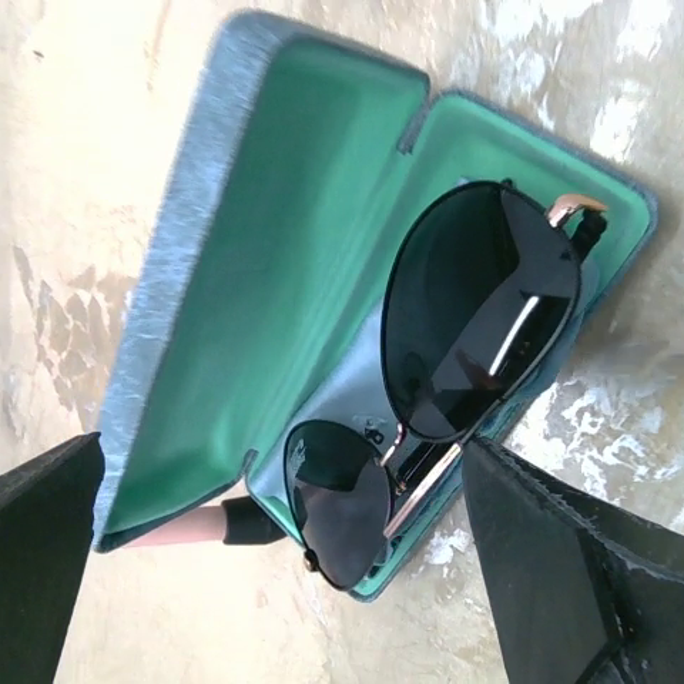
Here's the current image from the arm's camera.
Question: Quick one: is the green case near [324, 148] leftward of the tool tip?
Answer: No.

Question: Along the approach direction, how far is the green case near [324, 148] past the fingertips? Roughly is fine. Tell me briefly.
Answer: Approximately 2 inches.

